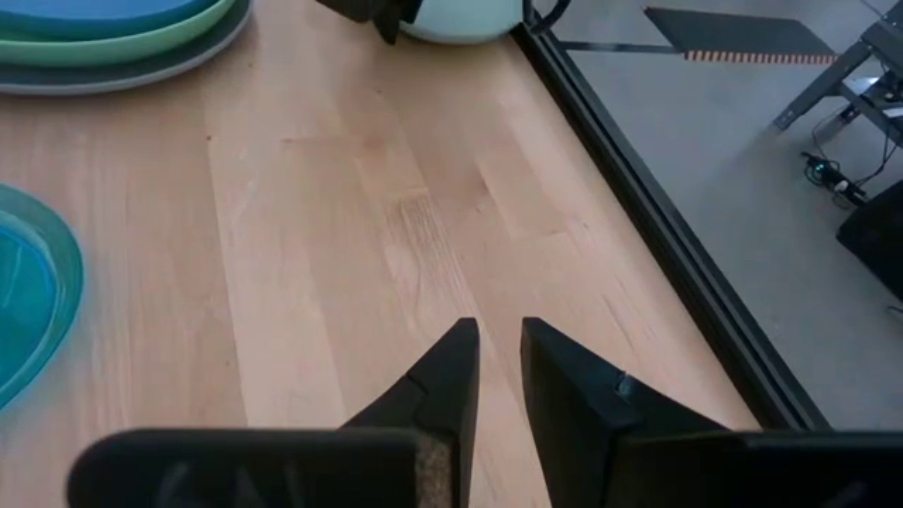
Seen from the wrist camera, the blue plate at [79, 20] is offset from the fingertips by 24.2 cm to the left.
Along the gripper's pointing direction, the blue plate at [79, 20] lies ahead of the fingertips by 21.6 cm.
Lining up the fingers on the grey plate at [26, 79] means moving them 26.7 cm to the left and 5.9 cm up.
Looking down the gripper's axis, the fingertips are behind the grey plate at [26, 79] by 19.4 cm.
In the tool frame, the up-or-down offset from the tool line to the blue plate at [79, 20] is 9.4 cm up.
